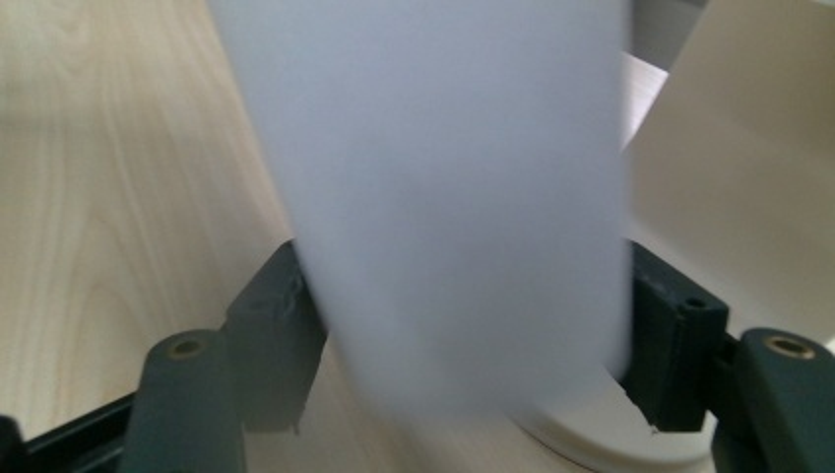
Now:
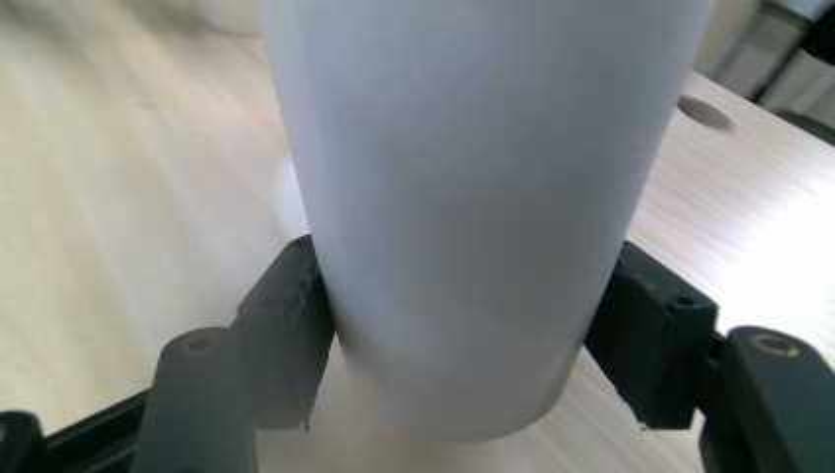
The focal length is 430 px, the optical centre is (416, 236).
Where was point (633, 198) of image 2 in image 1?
moved
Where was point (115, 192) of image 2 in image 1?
hidden
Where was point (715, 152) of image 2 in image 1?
out of view
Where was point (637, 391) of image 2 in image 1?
on the gripper
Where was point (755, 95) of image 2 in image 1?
out of view
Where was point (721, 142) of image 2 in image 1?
out of view
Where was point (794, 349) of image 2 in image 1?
on the gripper
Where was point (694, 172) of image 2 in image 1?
out of view
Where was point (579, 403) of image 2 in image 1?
out of view
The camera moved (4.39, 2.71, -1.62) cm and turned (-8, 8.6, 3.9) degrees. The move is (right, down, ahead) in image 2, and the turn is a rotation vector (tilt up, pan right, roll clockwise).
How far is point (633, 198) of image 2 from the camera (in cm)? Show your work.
In image 1: it moved, so can't triangulate
Depth ≈ 6.0 cm
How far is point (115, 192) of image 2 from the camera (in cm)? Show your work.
In image 1: hidden, so can't triangulate
Depth ≈ 16.4 cm
